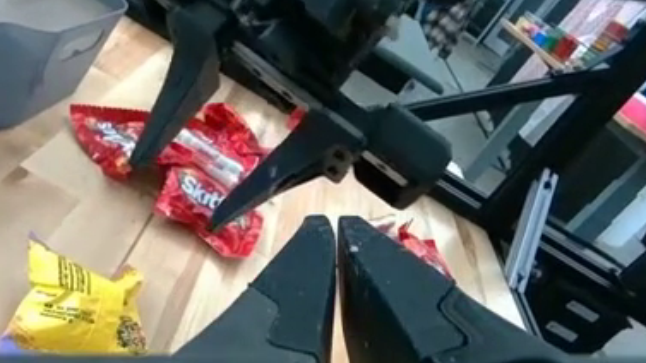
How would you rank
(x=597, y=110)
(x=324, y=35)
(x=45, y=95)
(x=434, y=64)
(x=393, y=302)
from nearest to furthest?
(x=393, y=302) → (x=324, y=35) → (x=45, y=95) → (x=597, y=110) → (x=434, y=64)

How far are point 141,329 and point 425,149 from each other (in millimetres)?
174

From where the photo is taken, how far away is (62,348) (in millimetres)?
235

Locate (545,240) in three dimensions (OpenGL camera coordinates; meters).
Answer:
(0.289, -0.076, -0.750)

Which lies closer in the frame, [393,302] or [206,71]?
[393,302]

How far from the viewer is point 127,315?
268 mm

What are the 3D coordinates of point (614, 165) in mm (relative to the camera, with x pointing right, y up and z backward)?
(1223, 72, -2416)

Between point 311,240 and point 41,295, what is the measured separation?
0.647 ft

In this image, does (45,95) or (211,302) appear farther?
(45,95)

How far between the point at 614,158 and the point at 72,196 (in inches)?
98.57

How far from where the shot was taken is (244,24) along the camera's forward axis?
0.268 metres

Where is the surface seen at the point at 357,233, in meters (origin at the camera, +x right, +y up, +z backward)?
(0.006, -0.009, -0.097)

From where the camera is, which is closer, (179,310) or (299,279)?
(299,279)

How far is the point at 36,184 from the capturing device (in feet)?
1.079

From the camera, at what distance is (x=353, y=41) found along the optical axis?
0.820 ft

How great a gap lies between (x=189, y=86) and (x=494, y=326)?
8.84 inches

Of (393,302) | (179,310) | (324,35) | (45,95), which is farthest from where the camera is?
(45,95)

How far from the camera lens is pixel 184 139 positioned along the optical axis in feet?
1.366

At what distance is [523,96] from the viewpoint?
2.097ft

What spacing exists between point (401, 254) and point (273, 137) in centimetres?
49.3

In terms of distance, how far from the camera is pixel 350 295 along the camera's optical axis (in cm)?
9.1

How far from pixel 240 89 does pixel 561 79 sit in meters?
0.359

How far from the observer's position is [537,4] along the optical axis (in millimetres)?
3810
